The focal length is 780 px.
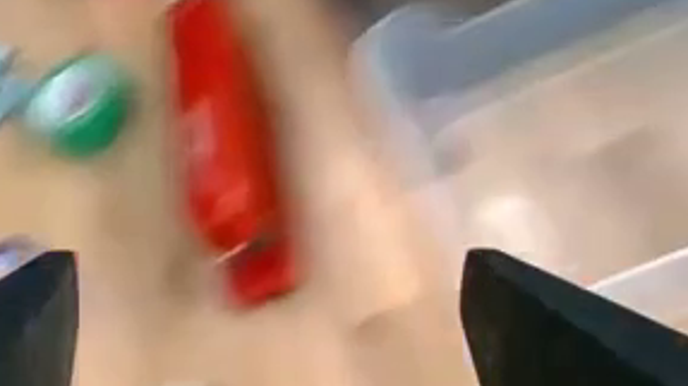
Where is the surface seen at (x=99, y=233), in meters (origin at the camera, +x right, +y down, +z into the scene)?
(-0.139, 0.023, 0.424)

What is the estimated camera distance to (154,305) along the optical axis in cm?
39.1

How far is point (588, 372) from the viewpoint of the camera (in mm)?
84

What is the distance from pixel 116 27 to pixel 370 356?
28.8 cm

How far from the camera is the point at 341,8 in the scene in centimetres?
44.7

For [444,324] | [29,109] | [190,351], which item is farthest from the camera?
[29,109]

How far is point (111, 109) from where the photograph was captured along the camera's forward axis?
17.58 inches

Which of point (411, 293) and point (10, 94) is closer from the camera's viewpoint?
point (411, 293)

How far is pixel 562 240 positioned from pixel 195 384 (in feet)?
0.58

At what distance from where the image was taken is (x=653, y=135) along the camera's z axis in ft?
1.18

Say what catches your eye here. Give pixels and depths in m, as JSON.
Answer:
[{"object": "stapler", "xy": [219, 147], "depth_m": 0.353}]

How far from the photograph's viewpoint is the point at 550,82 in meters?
0.39

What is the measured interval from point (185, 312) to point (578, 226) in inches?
7.33

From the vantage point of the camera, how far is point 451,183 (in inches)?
14.84

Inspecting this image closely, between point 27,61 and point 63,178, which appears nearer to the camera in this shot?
point 63,178

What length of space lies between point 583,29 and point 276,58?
0.538ft

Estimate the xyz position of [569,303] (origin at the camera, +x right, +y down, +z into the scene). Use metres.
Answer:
(0.024, 0.012, 0.093)

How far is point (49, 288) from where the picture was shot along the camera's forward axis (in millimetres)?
87
